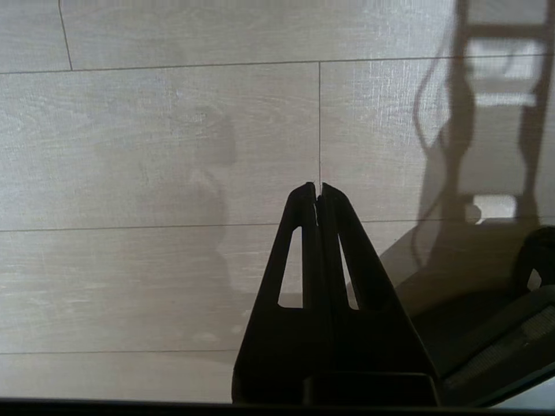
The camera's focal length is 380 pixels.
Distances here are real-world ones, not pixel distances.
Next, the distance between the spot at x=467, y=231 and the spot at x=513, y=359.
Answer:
22.6cm
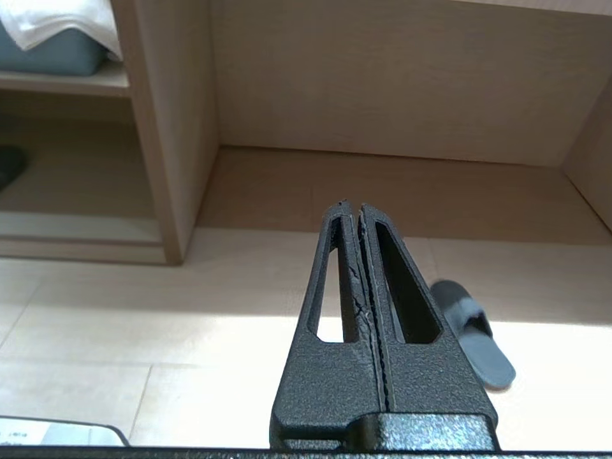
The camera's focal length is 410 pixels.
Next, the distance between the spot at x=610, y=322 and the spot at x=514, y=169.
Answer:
61.8cm
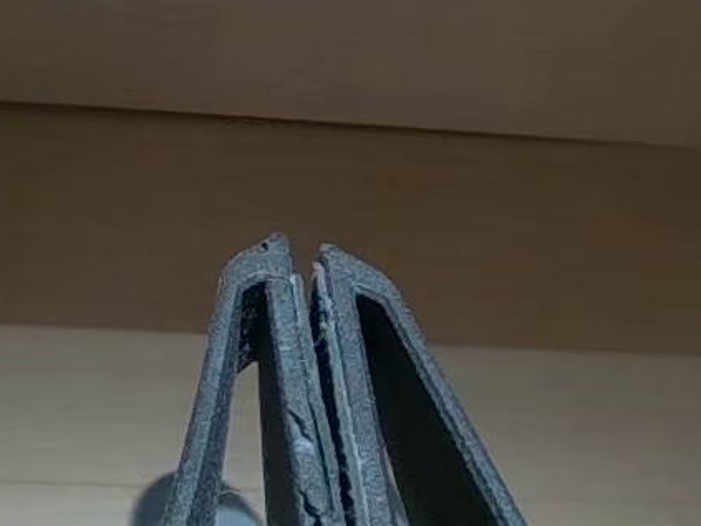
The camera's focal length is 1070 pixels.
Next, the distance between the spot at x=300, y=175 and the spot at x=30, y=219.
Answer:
32.7cm
